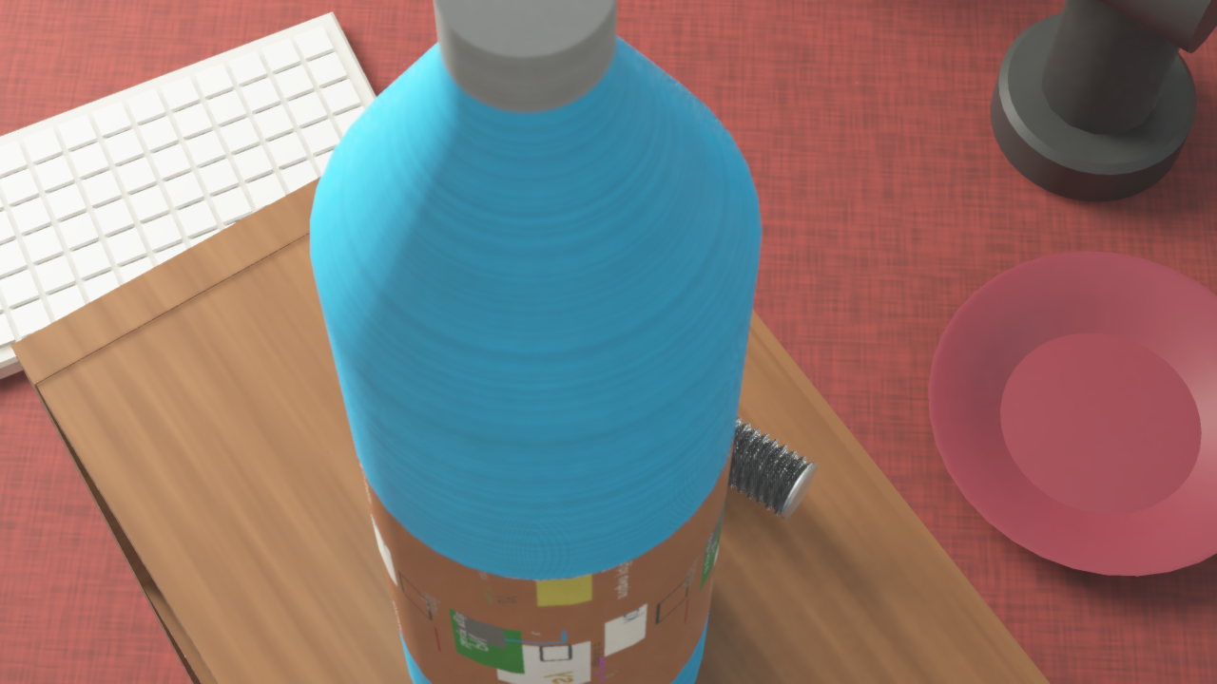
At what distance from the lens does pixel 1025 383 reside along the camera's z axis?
3.476 ft

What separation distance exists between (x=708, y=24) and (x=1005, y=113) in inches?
6.79

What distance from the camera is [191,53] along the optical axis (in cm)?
115.1

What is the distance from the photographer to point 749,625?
0.620 metres

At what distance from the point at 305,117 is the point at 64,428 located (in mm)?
487

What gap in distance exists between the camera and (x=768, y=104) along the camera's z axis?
1139 mm

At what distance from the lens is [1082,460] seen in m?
1.040

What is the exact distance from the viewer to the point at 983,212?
3.640ft

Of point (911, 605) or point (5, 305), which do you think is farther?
point (5, 305)

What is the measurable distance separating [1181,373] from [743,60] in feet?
0.941

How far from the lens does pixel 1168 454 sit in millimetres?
1042

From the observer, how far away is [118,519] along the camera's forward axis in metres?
0.634

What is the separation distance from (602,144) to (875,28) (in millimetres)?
824

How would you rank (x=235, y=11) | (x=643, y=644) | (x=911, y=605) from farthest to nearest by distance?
(x=235, y=11)
(x=911, y=605)
(x=643, y=644)

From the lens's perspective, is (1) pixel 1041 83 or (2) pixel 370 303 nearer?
(2) pixel 370 303

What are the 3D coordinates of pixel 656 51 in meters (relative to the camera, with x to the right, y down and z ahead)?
(0.026, -0.158, 1.154)

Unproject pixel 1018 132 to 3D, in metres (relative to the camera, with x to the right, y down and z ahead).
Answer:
(0.212, -0.108, 1.095)
